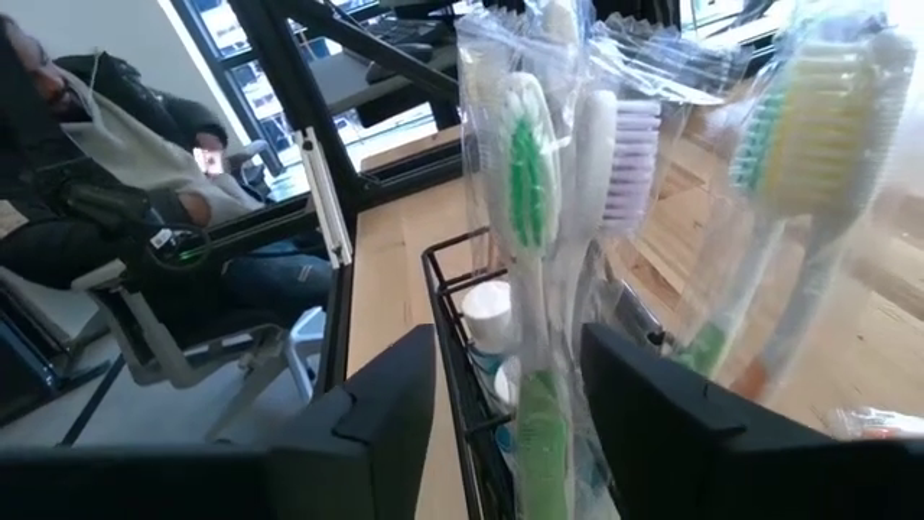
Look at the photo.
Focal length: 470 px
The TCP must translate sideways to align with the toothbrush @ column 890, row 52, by 5.5 cm right.
